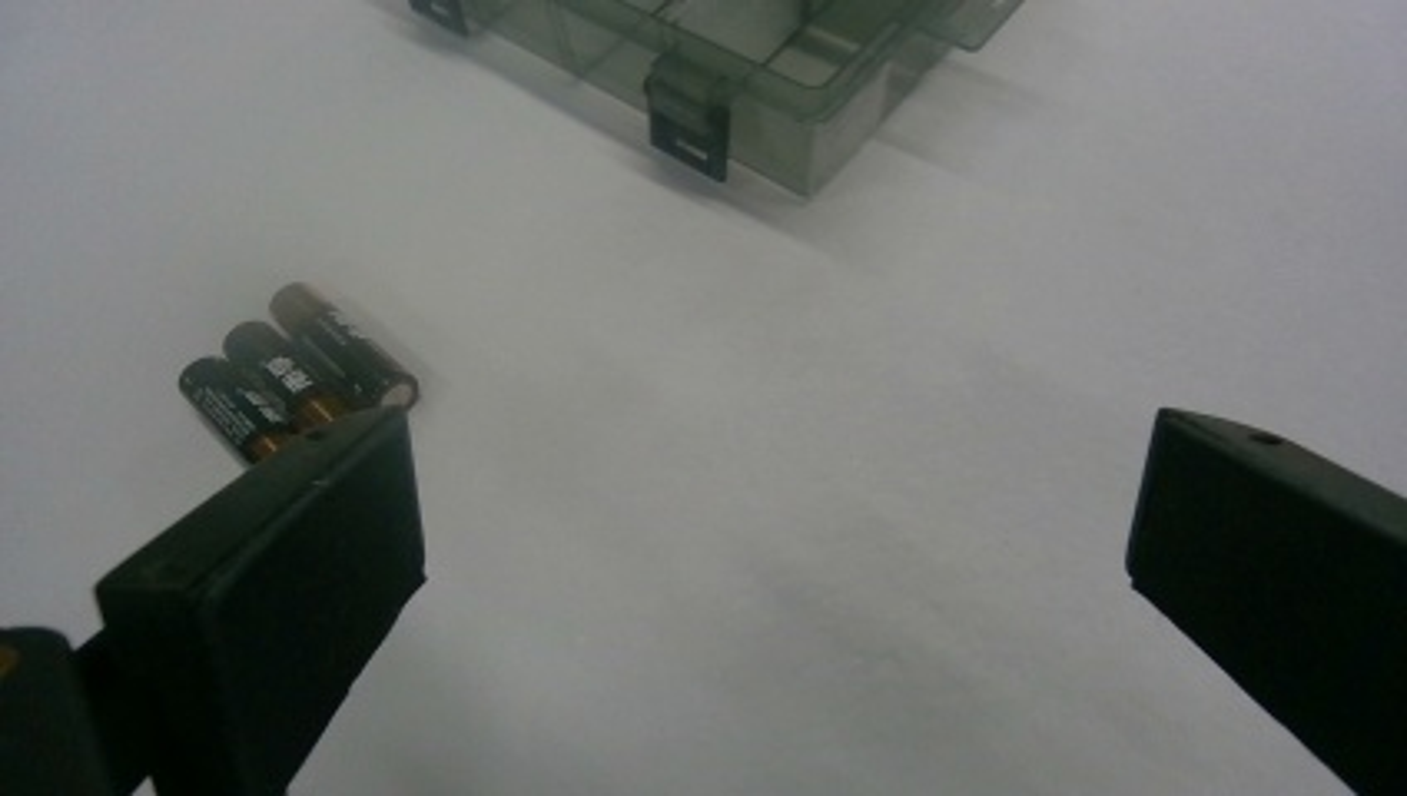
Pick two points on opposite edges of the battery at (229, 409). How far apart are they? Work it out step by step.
Physical span ~ 1.4 cm
Opposite edges: (212, 427), (254, 385)
Span in pixels = sqrt((254 - 212)**2 + (427 - 385)**2) = 59 px
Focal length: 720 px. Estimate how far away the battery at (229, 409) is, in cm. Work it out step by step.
Depth = focal length * physical span / span in pixels = 720 * 1.4 / 59 = 17.1 cm
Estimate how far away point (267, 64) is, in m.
0.26
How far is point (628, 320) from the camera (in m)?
0.20
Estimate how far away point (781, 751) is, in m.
0.15
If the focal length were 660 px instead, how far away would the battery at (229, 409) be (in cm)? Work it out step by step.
Depth = focal length * physical span / span in pixels = 660 * 1.4 / 59 = 15.7 cm
